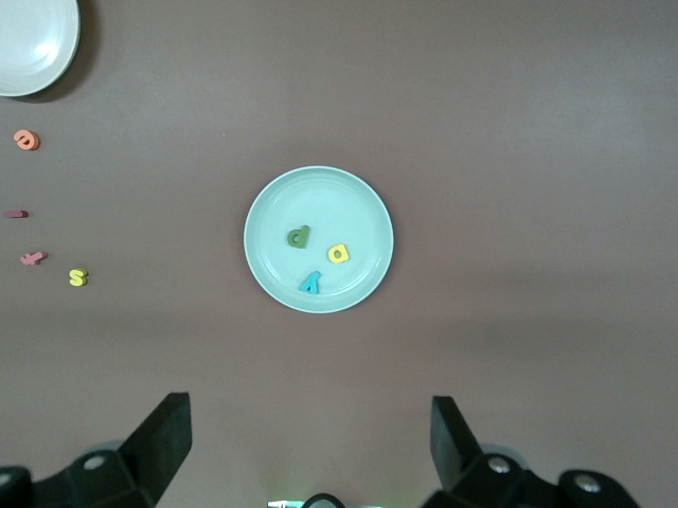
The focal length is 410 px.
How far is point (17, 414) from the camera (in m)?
0.641
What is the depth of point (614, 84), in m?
0.514
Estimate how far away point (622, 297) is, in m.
0.571
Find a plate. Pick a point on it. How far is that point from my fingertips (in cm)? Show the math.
Where the fingertips would meet: at (314, 404), depth: about 16.4 cm
Plate: at (323, 198), depth: about 55.0 cm
Ahead = object depth - fingertip depth = 55.0 - 16.4 = 38.6 cm
Right of the fingertips: about -1.3 cm
Down from the fingertips: about -13.7 cm
Total distance = sqrt(ahead^2 + right^2 + down^2) = sqrt(38.6^2 + (-1.3)^2 + (-13.7)^2) = 41.0 cm
